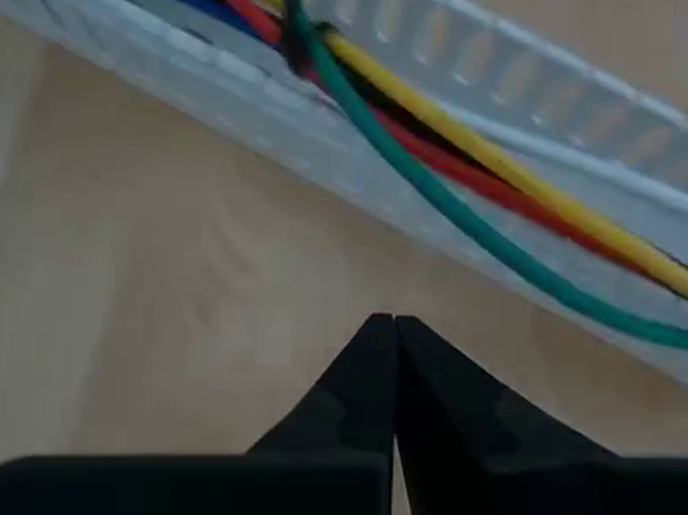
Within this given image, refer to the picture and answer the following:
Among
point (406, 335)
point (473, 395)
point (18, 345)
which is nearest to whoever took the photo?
point (473, 395)

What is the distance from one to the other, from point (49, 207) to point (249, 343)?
0.248 feet

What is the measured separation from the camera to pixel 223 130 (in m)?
0.176

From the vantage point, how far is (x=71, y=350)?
0.540 ft

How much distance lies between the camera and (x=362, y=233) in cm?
17.8

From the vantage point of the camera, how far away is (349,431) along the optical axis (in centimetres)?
6.4

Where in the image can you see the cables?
(509,166)

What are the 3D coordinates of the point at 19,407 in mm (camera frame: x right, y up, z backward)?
(-93, -43, -160)

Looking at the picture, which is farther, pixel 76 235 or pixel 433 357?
pixel 76 235

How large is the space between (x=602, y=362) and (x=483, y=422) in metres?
0.128

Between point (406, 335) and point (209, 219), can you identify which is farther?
point (209, 219)

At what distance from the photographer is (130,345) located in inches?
6.54

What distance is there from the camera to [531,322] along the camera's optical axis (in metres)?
0.176

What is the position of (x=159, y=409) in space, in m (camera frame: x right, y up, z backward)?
(-0.053, -0.044, -0.163)

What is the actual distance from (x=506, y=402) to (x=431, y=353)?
17mm

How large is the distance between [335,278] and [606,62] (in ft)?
0.408

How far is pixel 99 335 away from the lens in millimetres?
166

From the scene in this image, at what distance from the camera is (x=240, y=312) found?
17.1 cm
